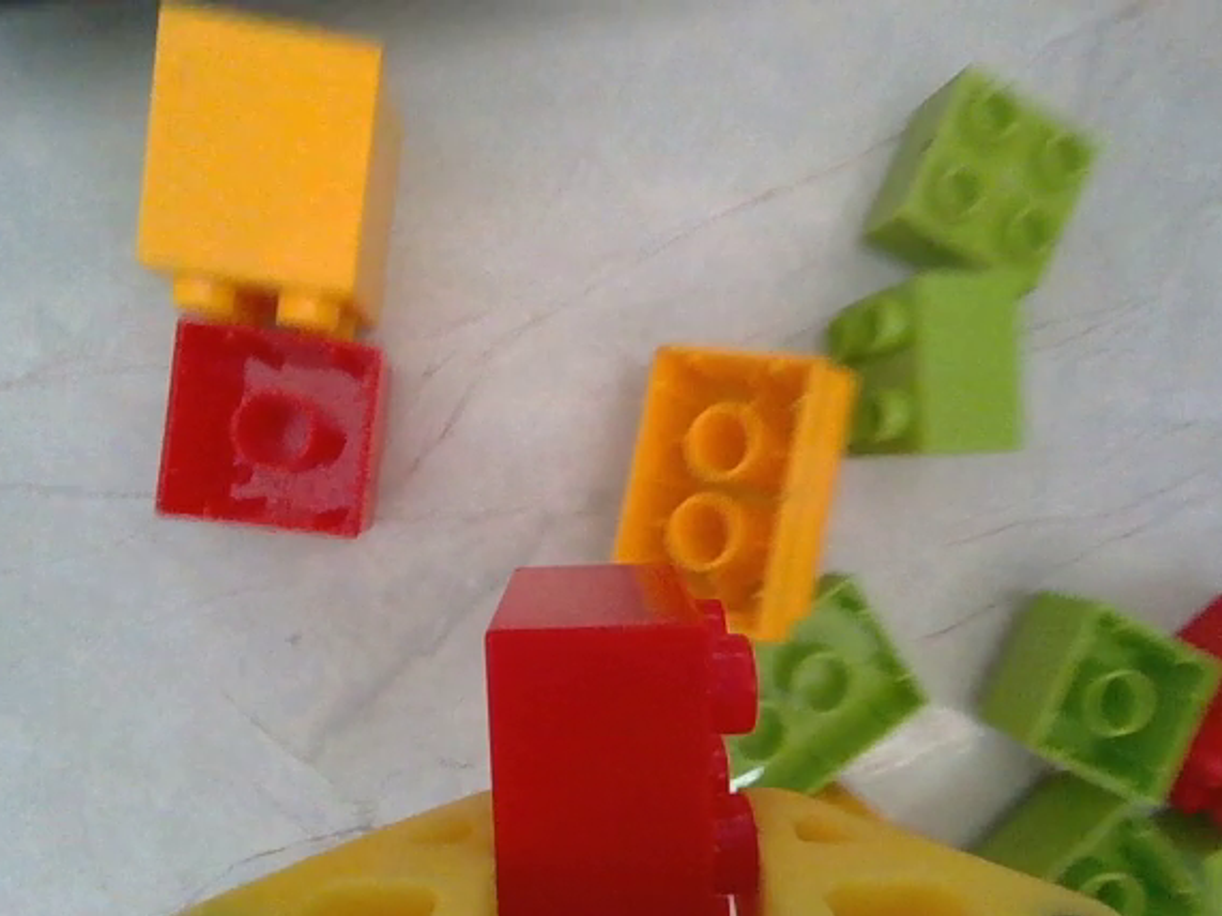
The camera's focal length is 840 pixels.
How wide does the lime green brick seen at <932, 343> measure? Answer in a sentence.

To grasp the lime green brick seen at <932, 343>, the gripper must open about 0.032 m.

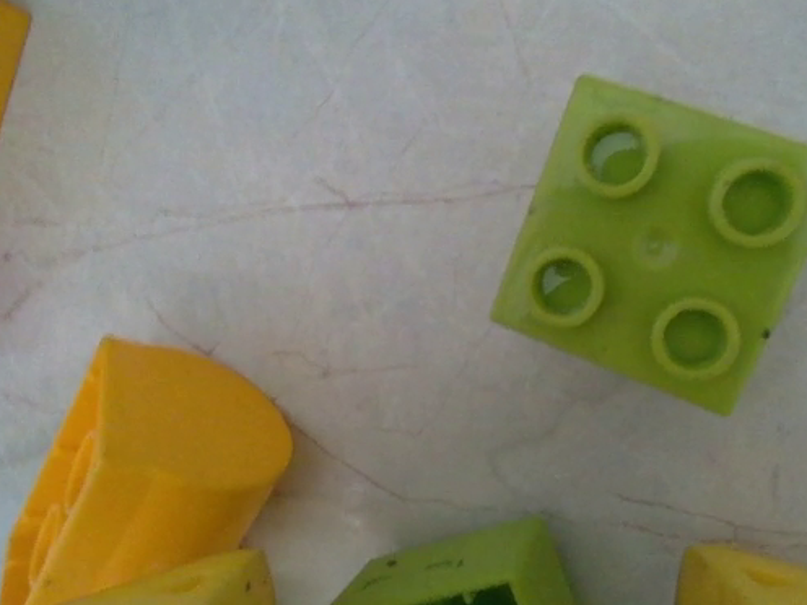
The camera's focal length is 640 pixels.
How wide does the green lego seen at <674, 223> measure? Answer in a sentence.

To grasp the green lego seen at <674, 223>, the gripper must open about 0.031 m.

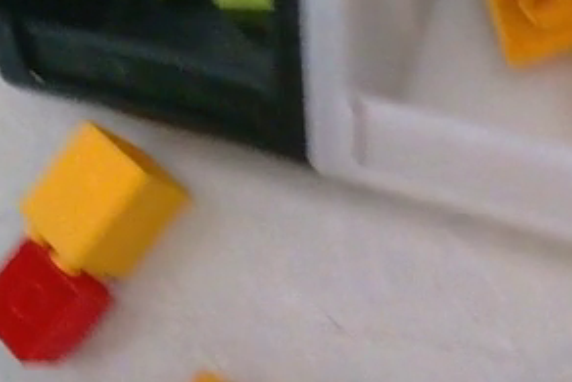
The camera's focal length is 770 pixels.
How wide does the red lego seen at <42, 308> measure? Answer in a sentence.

To grasp the red lego seen at <42, 308>, the gripper must open about 0.036 m.

